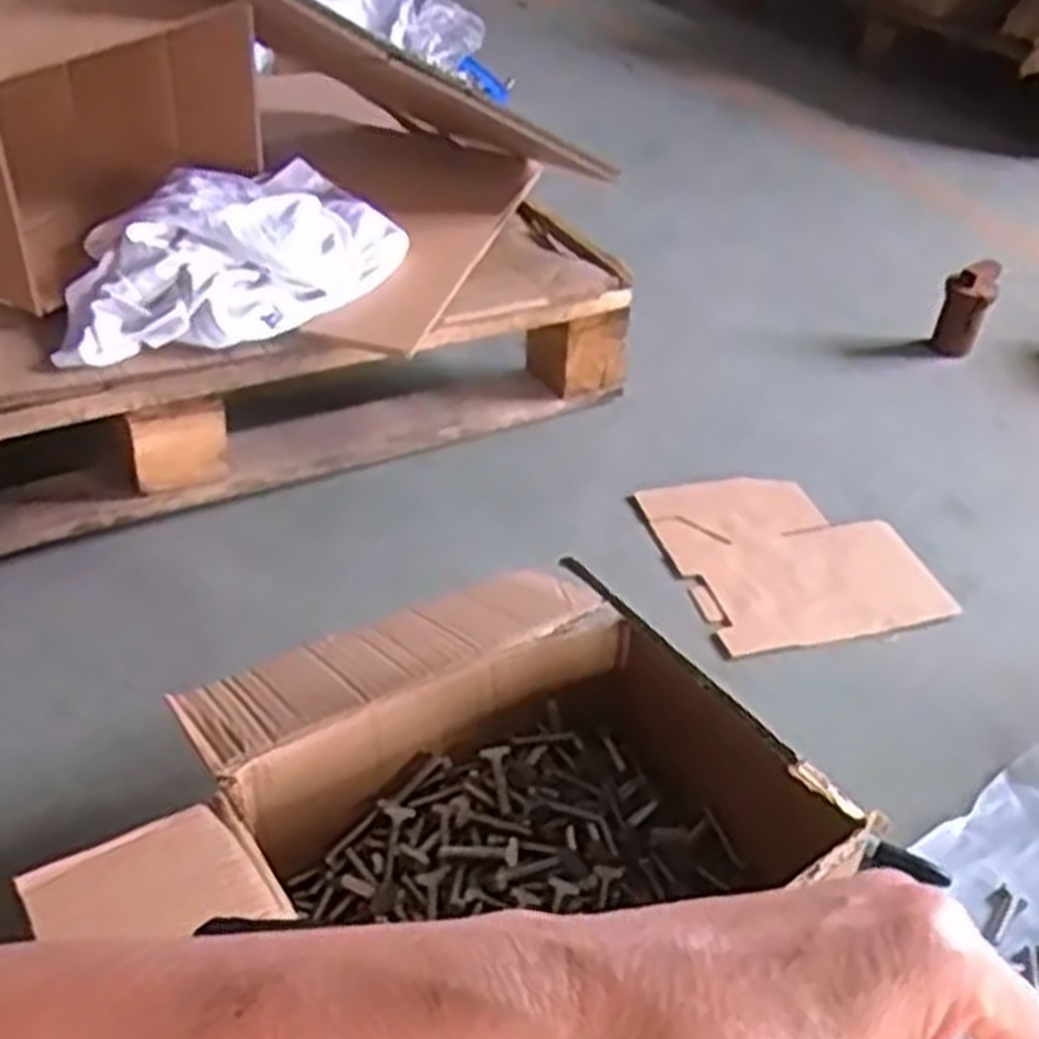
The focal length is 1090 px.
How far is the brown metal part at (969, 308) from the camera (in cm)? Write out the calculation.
Opposite edges: (979, 260), (953, 357)
Physical size ≈ 13.8 cm
Apparent size = √((979 − 953)² + (357 − 260)²) = 100 px
Depth = focal length × physical size / apparent size = 1090 × 13.8 / 100 = 150.4 cm
